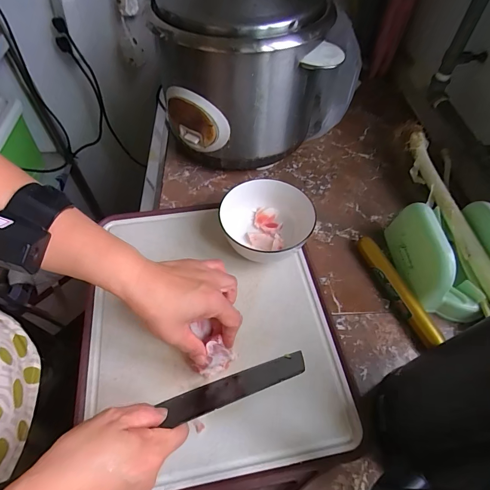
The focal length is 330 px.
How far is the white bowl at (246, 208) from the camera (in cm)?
46.7
